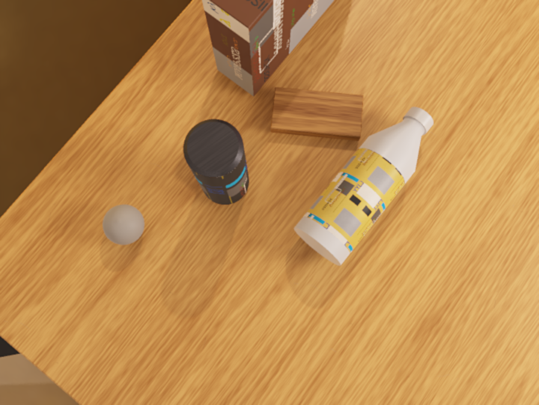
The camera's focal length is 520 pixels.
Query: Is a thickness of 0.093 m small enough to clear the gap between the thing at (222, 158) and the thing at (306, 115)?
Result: No.
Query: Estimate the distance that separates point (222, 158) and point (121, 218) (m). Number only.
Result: 0.148
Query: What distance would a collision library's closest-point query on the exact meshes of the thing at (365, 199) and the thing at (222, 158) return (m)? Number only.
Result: 0.067
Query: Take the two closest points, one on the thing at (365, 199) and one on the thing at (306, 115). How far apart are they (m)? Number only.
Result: 0.011
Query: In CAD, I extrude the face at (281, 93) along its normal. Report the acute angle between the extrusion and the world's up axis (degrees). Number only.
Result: 0
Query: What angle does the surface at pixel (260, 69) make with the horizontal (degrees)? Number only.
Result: 90
